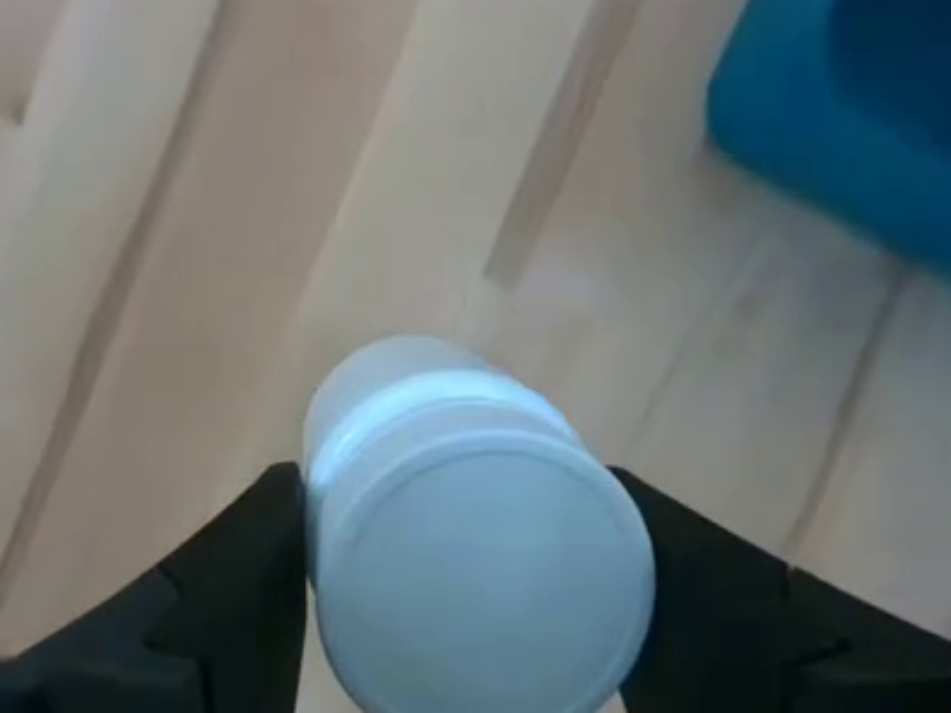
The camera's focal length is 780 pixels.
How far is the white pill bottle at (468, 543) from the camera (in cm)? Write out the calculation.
Physical span ≈ 3.5 cm
Opposite edges: (312, 558), (645, 528)
Span in pixels = √((645 - 312)² + (558 - 528)²) = 334 px
Depth = focal length · physical span / span in pixels = 780 · 3.5 / 334 = 8.2 cm
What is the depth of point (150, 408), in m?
0.247
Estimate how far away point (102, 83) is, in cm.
23.8
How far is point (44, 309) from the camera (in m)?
0.243
